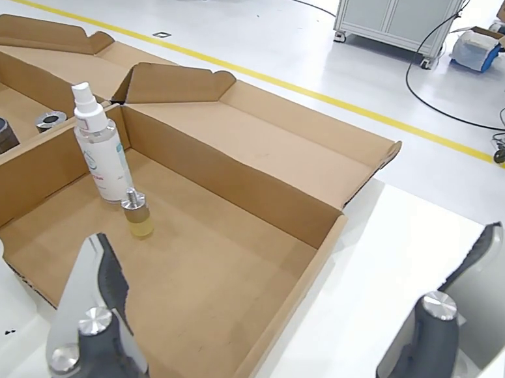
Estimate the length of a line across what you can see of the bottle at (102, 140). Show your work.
Real span ≈ 4.1 cm
Edges: (80, 149), (118, 135)
Apparent span = √((118 - 80)² + (149 - 135)²) = 40 px
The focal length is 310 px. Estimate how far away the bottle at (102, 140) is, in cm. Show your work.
Depth = focal length · real span / apparent span = 310 · 4.1 / 40 = 31.8 cm
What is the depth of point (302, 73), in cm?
221.5
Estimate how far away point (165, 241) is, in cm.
35.2
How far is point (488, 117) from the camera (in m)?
2.117
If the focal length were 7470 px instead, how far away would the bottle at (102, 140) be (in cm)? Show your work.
Depth = focal length · real span / apparent span = 7470 · 4.1 / 40 = 765.7 cm
